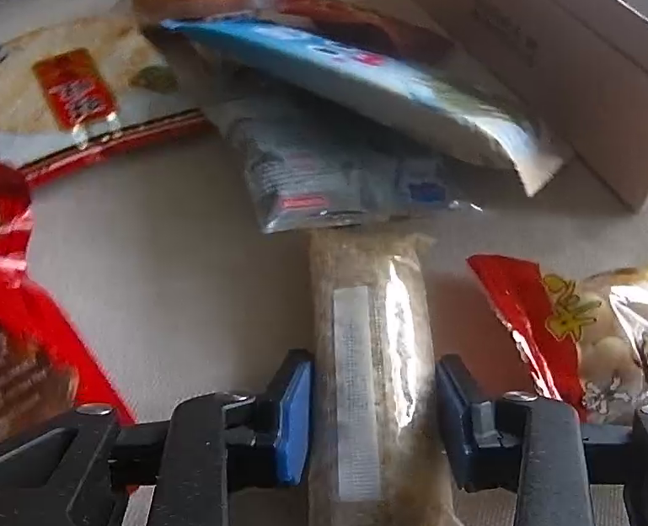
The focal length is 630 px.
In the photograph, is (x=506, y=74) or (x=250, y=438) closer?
(x=250, y=438)

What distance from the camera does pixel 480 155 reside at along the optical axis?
17.3cm

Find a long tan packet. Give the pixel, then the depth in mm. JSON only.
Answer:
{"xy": [372, 378], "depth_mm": 135}

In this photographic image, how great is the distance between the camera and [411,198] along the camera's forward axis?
0.633 ft

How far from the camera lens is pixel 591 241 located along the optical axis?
8.40 inches

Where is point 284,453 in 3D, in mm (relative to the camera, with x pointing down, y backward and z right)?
(32, -102, -7)

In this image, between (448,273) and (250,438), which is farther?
(448,273)

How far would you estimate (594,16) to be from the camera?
0.206 metres

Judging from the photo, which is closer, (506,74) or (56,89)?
(56,89)

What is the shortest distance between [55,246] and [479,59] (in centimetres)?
20.7

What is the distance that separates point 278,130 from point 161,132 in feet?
0.153

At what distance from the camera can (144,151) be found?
0.744 feet

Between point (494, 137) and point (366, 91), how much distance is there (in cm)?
4.2

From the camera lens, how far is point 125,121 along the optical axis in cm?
21.6

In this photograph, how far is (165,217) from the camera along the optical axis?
207mm

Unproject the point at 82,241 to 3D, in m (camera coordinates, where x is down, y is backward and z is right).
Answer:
(-0.006, -0.197, -0.080)

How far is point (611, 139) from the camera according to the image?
0.728 ft

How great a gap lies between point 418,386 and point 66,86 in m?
0.176
